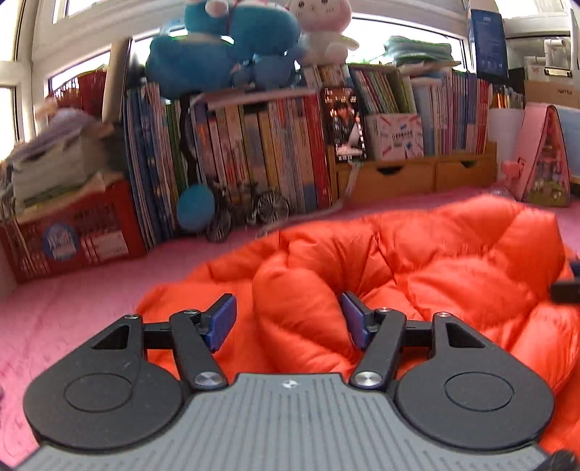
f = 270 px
Query: How far from the camera would you say the pink bedspread seen at x=65, y=315 is? Answer in a sentence.
Result: Relative to the camera, the pink bedspread seen at x=65, y=315 sits at a depth of 26.8 cm.
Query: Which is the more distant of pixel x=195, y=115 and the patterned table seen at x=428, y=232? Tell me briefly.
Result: The camera can't see the patterned table from here.
